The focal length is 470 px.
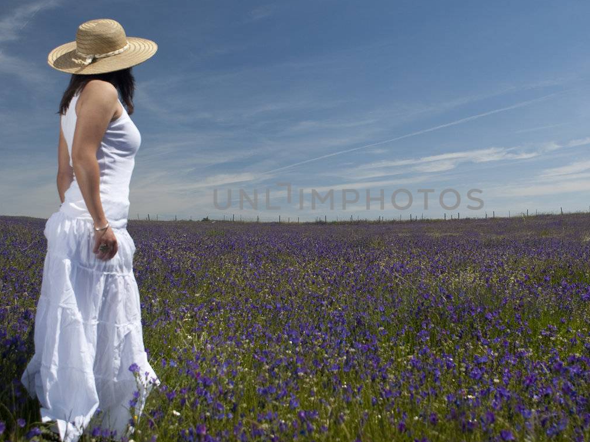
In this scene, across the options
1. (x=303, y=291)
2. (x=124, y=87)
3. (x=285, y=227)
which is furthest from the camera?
(x=285, y=227)

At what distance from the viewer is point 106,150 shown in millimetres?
2421

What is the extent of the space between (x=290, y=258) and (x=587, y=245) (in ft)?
21.2

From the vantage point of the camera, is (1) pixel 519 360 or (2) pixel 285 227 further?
(2) pixel 285 227

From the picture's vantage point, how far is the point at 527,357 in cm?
298

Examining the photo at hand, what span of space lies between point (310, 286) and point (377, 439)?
3.49 m

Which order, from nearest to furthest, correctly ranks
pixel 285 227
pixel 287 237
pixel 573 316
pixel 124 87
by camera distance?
pixel 124 87 → pixel 573 316 → pixel 287 237 → pixel 285 227

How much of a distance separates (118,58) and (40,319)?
1.34 meters

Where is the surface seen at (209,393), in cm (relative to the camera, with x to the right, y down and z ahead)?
(-42, 87, 248)

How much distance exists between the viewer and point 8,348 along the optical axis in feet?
9.86

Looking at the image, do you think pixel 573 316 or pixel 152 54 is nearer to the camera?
pixel 152 54

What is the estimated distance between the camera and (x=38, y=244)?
899 centimetres

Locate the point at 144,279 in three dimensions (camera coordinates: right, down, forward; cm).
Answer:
(-174, 68, 582)

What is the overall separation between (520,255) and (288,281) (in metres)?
4.43

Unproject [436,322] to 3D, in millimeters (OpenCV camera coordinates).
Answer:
(1291, 923, 4190)

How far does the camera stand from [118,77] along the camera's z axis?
8.43 feet

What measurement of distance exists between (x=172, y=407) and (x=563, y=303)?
3.76 m

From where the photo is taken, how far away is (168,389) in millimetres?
2712

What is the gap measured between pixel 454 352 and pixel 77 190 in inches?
109

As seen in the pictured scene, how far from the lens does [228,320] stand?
13.7ft

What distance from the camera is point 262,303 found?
4.81 metres

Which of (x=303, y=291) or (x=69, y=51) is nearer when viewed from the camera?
(x=69, y=51)

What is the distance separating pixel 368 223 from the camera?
30.1m
